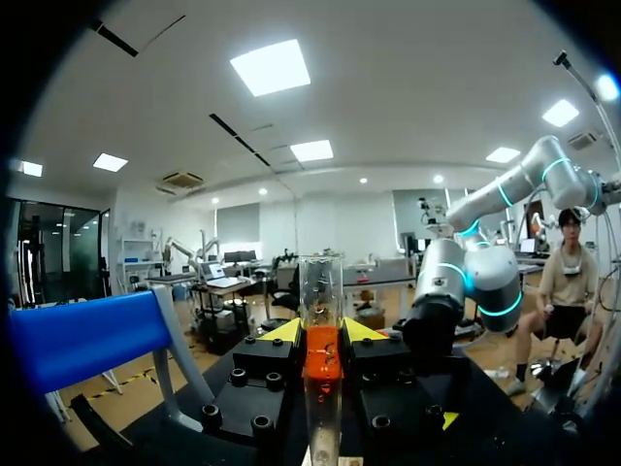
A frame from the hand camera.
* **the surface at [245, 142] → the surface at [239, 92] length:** 3.5ft
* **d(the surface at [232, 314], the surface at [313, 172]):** 9.4ft
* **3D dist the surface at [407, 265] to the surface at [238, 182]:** 14.3ft
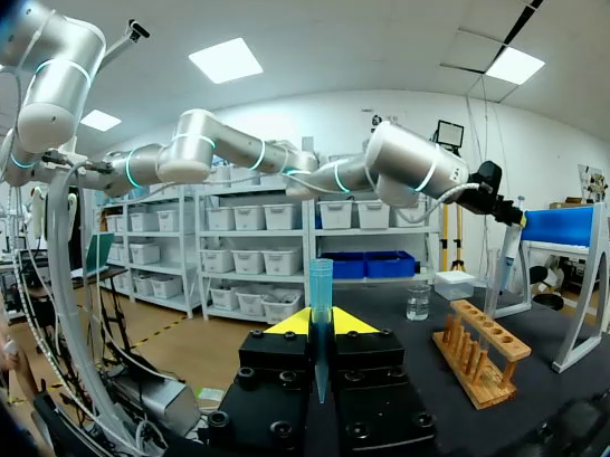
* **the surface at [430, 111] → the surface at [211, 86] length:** 8.8ft
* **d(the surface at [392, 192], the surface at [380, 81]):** 8.4ft
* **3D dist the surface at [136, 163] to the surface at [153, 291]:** 9.1ft
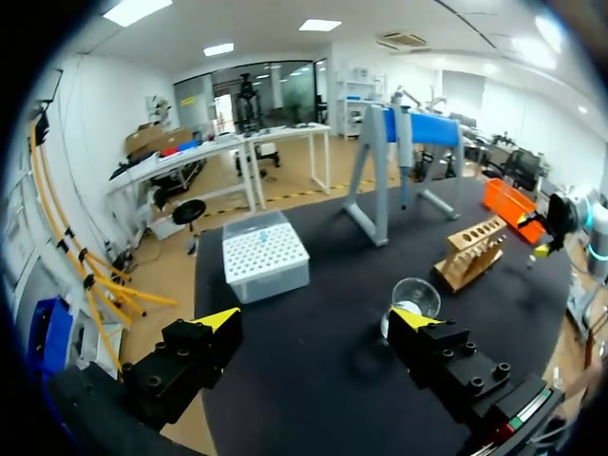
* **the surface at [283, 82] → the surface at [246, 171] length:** 15.0ft
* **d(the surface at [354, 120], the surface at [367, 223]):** 14.4ft
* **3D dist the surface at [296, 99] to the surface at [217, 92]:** 7.5ft
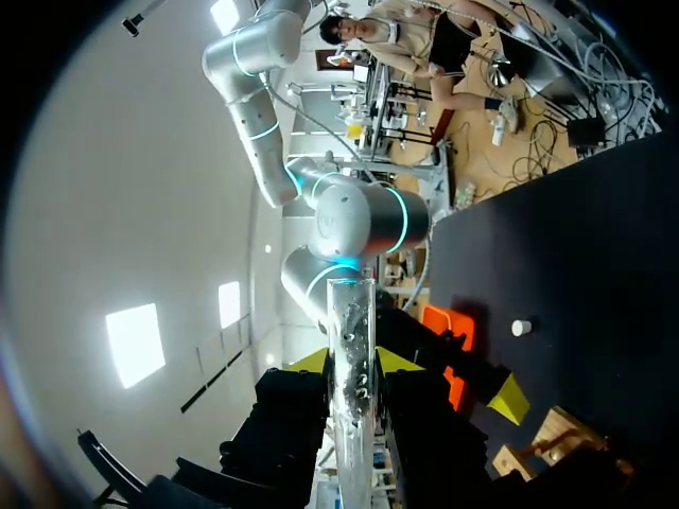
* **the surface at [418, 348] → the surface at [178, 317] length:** 7.8ft
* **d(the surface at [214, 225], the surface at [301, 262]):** 8.9ft
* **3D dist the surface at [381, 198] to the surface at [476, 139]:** 5.8ft
